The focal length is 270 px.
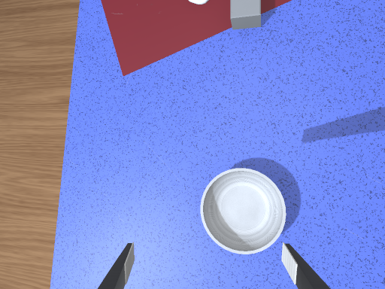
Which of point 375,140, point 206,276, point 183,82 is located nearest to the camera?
point 375,140

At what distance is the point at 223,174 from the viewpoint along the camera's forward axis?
0.942ft

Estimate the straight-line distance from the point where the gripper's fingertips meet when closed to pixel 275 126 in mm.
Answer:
195

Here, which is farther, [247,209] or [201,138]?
[201,138]

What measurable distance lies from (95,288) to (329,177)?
12.15 inches

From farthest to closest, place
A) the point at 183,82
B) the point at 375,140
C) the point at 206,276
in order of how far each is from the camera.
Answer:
the point at 183,82, the point at 206,276, the point at 375,140

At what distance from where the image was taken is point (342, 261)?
0.274 meters

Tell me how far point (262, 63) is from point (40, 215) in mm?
1172

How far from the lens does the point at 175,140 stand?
0.334m

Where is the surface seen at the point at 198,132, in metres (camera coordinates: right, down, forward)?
(0.007, -0.015, 0.327)

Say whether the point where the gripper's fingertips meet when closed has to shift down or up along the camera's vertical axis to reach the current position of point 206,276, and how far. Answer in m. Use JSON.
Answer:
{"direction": "down", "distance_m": 0.091}

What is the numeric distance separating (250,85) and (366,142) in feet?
0.452

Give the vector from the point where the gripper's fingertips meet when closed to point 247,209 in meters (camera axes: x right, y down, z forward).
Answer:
(0.053, 0.013, 0.150)

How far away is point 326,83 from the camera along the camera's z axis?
0.297 meters

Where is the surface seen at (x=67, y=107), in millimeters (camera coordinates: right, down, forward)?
(-546, -162, 1170)

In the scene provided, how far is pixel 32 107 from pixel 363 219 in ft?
4.348

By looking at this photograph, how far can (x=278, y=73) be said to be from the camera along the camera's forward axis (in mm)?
311

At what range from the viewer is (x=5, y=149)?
1.229 meters

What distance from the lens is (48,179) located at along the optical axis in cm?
115.2

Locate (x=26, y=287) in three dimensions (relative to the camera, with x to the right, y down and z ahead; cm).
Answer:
(-69.1, 59.7, 111.9)

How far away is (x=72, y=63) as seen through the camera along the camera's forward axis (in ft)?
3.904

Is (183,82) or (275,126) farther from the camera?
(183,82)

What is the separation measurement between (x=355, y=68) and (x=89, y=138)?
333 mm

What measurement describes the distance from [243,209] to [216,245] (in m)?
0.054

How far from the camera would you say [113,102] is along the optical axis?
1.186ft

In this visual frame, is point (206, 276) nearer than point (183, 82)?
Yes
